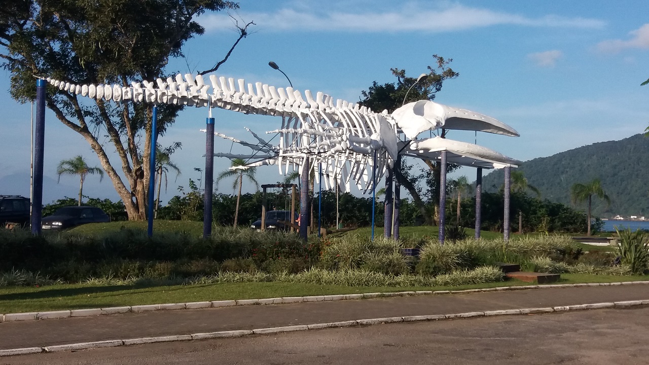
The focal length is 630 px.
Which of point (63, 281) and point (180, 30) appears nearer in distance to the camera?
point (63, 281)

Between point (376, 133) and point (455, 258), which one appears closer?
point (455, 258)

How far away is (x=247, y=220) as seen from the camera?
35.0 m

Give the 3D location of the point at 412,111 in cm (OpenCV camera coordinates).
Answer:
(275, -223, 1986)

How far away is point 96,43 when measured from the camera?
2558 centimetres

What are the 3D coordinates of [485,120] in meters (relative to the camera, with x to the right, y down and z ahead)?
(5.41, -2.07, 21.33)

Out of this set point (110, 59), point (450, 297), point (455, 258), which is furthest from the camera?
point (110, 59)

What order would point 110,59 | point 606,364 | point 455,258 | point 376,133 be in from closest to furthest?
point 606,364, point 455,258, point 376,133, point 110,59

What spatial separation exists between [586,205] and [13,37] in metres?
43.3

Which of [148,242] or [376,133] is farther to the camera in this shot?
[376,133]

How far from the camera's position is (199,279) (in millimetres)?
12859

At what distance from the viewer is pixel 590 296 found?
1309cm

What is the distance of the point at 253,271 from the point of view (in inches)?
545

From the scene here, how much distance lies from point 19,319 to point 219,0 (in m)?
21.3

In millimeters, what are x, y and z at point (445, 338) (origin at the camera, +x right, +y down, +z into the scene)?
(1645, 2128, 8633)

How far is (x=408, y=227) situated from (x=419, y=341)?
68.5ft

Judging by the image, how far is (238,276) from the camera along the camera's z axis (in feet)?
43.4

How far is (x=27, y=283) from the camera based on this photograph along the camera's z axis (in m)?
11.8

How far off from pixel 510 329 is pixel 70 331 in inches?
246

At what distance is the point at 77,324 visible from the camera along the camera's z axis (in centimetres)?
882

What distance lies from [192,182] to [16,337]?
27.5 meters

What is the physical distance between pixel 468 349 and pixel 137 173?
908 inches

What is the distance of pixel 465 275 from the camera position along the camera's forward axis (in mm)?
14336
